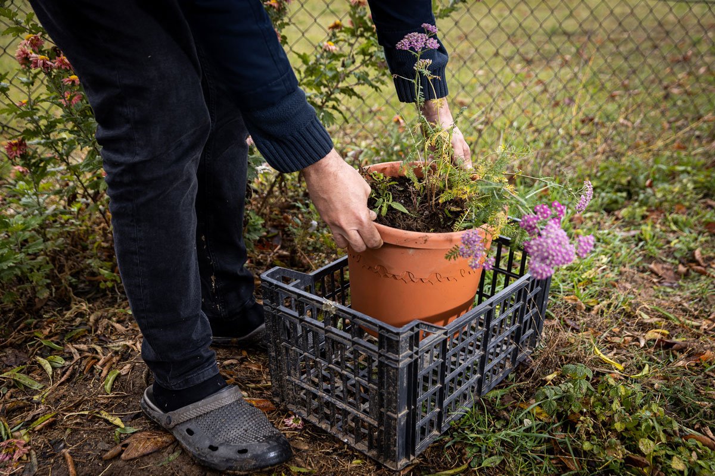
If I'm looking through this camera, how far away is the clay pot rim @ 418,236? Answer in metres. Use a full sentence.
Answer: The distance between the camera and the clay pot rim @ 418,236 comes out to 1.28 m.
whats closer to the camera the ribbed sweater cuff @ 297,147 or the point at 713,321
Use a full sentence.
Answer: Between the ribbed sweater cuff @ 297,147 and the point at 713,321, the lens is nearest to the ribbed sweater cuff @ 297,147.
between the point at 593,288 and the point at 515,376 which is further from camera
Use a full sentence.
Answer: Comparing the point at 593,288 with the point at 515,376, the object at greater depth is the point at 593,288.
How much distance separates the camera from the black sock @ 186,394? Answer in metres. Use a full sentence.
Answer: Seen from the camera, the black sock @ 186,394 lies at a depth of 1.35 m.
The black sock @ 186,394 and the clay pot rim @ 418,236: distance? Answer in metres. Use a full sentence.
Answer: Measured in 3D, the distance from the black sock @ 186,394 to the clay pot rim @ 418,236 is 0.54 m.
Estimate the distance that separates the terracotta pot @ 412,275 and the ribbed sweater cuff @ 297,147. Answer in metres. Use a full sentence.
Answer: Measured point to point, the terracotta pot @ 412,275 and the ribbed sweater cuff @ 297,147 are 0.34 m apart.
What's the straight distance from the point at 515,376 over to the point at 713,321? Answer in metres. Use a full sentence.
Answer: Between the point at 515,376 and the point at 713,321, the distance is 0.58 m.
